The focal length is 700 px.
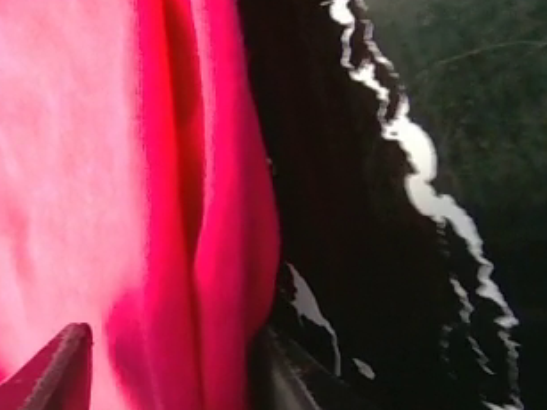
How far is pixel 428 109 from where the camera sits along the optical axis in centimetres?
11.3

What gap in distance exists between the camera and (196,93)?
129 mm

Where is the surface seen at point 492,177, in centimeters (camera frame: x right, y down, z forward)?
(3.1, -0.4, 10.6)

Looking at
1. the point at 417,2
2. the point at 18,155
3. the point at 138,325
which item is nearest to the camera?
the point at 417,2

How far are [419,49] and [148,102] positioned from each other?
0.160 feet

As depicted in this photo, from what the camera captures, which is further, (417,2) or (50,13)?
(50,13)

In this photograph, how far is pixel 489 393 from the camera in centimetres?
11.1

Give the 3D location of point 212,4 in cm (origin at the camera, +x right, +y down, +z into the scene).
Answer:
(-1.1, -3.4, 12.1)

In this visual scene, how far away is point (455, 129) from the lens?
10.9cm

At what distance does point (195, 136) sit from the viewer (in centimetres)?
12.9

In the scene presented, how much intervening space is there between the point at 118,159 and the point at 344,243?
0.05m

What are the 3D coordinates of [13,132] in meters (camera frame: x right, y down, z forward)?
(-0.071, -0.020, 0.184)

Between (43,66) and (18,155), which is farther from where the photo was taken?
(18,155)

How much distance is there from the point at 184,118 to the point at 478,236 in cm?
5.6

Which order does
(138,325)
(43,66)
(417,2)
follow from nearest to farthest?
(417,2) < (138,325) < (43,66)

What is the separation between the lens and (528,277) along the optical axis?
0.10m

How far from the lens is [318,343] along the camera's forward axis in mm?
140

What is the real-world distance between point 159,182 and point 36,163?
0.06 meters

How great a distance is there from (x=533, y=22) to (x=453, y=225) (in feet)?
0.10

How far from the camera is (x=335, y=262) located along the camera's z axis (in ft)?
0.44

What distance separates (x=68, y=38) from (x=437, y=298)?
0.09m

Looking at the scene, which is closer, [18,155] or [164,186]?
[164,186]

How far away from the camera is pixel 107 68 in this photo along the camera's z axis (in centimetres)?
13.9
